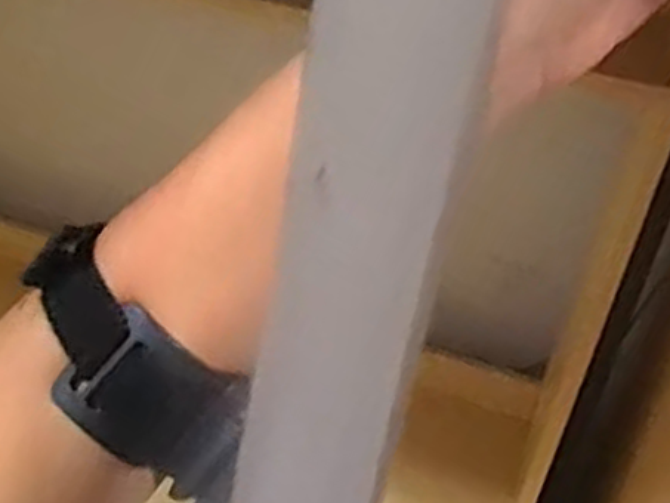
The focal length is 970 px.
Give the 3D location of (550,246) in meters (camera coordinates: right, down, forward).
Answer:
(0.279, -0.006, 1.293)

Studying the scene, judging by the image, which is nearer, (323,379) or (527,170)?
(323,379)

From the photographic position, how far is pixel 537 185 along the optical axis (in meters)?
1.272

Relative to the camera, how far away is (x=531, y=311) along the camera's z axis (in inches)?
52.31

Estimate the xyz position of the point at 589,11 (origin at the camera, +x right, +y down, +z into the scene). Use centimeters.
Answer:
(6.4, -6.1, 25.4)

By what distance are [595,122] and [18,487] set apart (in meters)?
1.049

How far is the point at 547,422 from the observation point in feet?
3.418

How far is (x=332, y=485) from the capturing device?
13.7cm

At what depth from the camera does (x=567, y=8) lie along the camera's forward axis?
0.248 m

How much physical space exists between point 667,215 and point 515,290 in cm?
23.9

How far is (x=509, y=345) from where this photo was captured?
53.51 inches

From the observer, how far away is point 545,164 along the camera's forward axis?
126.3 centimetres

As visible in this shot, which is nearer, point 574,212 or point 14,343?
point 14,343

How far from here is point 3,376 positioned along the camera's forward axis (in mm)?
267

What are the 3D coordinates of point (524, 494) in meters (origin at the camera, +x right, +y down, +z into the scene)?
(0.209, 0.271, 1.100)

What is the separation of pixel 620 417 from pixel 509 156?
1.152ft

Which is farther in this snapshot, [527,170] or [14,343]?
[527,170]

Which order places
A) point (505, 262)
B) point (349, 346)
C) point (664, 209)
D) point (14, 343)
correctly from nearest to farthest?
point (349, 346)
point (14, 343)
point (664, 209)
point (505, 262)

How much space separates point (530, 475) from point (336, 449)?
1004 mm

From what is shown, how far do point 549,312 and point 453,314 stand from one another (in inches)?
5.37

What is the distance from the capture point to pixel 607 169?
1.215 meters

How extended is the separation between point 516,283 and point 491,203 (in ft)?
0.382

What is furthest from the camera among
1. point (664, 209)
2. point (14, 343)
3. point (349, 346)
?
point (664, 209)
